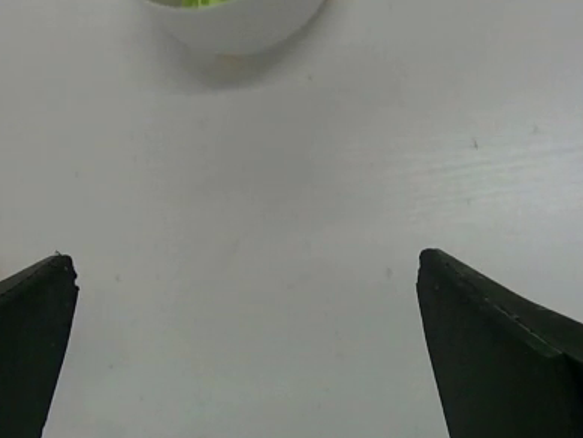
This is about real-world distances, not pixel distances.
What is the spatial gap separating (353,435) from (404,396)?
4.1cm

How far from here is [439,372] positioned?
0.135 m

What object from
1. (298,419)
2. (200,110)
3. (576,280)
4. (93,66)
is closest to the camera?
(576,280)

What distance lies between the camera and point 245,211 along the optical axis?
1.389 ft

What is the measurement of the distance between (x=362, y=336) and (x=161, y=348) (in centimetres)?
14.3

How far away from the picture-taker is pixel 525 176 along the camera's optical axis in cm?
38.2

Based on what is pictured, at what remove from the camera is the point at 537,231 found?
14.80 inches

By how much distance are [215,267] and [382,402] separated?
14.3 centimetres

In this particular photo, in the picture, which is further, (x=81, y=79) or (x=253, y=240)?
(x=81, y=79)

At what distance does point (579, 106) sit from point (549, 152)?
1.40 inches

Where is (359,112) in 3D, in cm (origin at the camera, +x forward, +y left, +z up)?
(41.4, -4.7, 7.5)

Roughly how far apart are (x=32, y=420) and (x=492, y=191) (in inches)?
12.83

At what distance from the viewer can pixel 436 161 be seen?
0.397 metres

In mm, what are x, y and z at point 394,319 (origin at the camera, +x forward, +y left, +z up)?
(389, -66, -64)

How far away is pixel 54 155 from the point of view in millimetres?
470

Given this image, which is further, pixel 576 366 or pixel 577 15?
pixel 577 15

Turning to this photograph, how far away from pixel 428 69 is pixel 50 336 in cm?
33.8

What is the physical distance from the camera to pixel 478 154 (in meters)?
0.391

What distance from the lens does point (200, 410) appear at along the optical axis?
411 mm

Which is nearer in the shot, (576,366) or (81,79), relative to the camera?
(576,366)

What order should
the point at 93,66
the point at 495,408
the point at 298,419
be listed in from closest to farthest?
the point at 495,408, the point at 298,419, the point at 93,66

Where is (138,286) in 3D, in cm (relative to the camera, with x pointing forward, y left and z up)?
(43.5, 11.2, -4.9)

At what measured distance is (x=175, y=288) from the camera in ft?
1.405
